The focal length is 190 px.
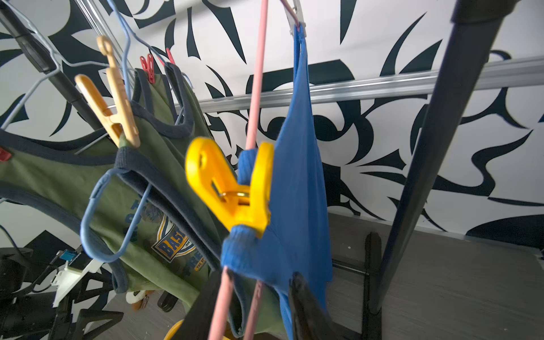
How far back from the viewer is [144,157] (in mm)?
169

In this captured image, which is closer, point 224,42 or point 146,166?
point 146,166

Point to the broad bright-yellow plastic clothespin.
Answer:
[233,188]

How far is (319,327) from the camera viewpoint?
0.060 meters

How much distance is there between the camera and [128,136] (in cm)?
15.8

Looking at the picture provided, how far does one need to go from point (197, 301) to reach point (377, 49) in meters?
0.471

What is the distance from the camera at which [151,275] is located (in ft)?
1.279

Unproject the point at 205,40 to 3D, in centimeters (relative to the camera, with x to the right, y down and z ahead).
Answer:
(-14.7, -31.9, 49.7)

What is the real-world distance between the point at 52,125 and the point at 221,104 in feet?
1.561

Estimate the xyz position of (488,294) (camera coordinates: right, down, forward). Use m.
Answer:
(0.506, 0.256, 0.426)

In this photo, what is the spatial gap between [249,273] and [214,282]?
1.5cm

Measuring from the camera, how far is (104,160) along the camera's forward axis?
13.51 inches

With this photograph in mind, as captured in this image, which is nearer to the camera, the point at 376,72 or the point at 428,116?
the point at 428,116

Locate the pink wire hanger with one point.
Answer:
(256,88)

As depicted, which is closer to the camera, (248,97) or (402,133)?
(402,133)

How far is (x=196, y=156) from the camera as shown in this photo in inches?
2.76

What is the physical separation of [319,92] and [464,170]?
0.373 meters

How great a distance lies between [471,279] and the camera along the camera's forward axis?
452mm

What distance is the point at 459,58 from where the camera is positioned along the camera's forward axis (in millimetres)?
121
